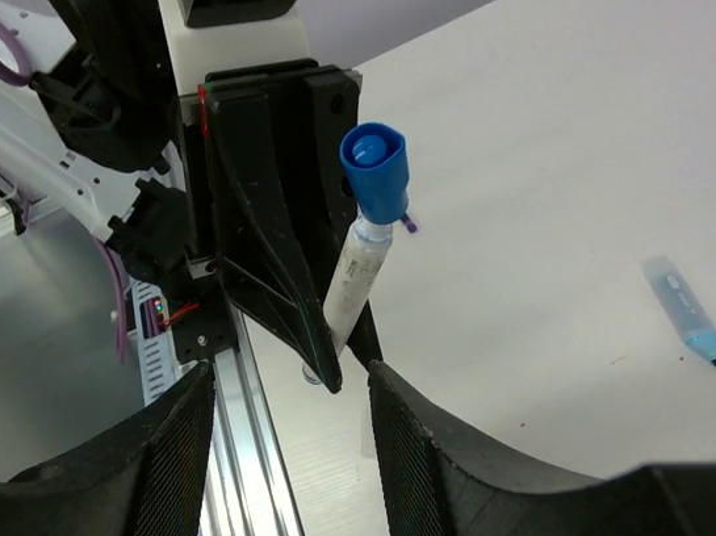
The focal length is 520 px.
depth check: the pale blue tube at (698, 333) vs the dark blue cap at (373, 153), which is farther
The pale blue tube
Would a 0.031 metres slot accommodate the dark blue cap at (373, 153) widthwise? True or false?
True
